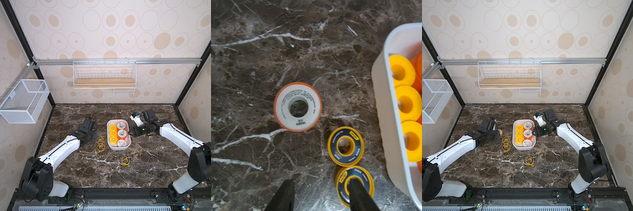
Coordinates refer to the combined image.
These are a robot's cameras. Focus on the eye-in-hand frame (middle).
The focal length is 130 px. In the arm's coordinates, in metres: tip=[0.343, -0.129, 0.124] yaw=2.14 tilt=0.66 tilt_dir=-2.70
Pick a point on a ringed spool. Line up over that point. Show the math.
Ringed spool: pixel (357, 171)
Going straight down, the gripper lands at: (314, 159)
Error right in the image ≈ 0.065 m
Error up in the image ≈ -0.014 m
Image right, in the arm's axes = (cos(yaw), sin(yaw)) = (cos(2.14), sin(2.14)) = (-0.539, 0.842)
Image up, in the arm's axes = (-sin(yaw), cos(yaw)) = (-0.842, -0.539)
Move = error right × image right + error up × image up = 0.065 × (-0.539, 0.842) + (-0.014) × (-0.842, -0.539) = (-0.023, 0.062) m
Goal = tip + move = (0.343, -0.129) + (-0.023, 0.062) = (0.320, -0.067) m
Distance to move = √((-0.023)² + 0.062²) = 0.066 m
Lined up to begin with (within 0.02 m)? 0.066 ≥ 0.02, so no
